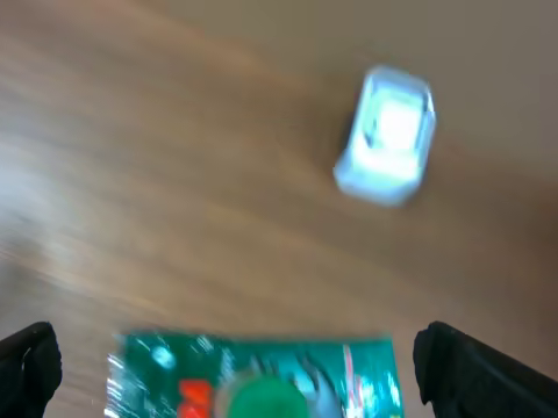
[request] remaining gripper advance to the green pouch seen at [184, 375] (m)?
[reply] 0.180m.
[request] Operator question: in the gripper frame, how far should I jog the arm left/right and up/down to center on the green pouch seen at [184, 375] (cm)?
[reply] Left by 5.6cm / down by 22.6cm.
